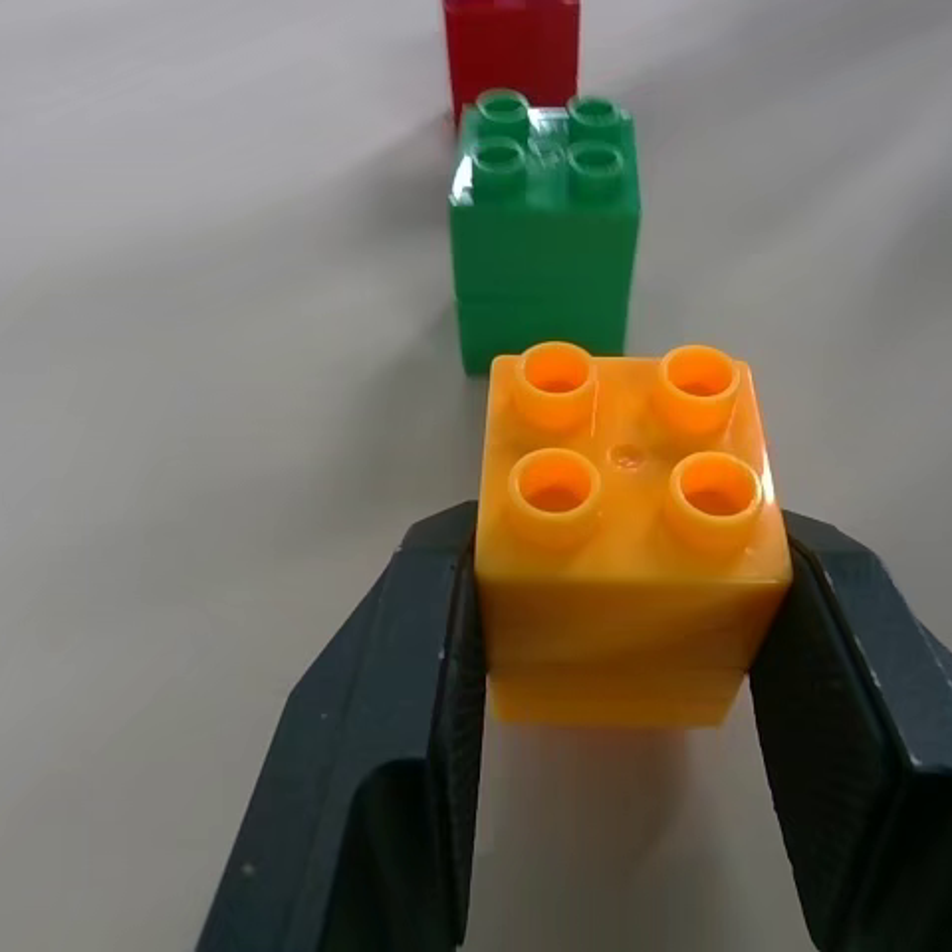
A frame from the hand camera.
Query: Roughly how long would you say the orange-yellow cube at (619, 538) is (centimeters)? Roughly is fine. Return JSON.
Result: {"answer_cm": 5}
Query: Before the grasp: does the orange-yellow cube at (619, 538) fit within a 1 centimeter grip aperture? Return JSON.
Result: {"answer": false}
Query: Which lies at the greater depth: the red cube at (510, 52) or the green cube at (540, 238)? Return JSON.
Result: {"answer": "red cube"}
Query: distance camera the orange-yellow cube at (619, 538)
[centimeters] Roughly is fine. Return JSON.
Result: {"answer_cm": 8}
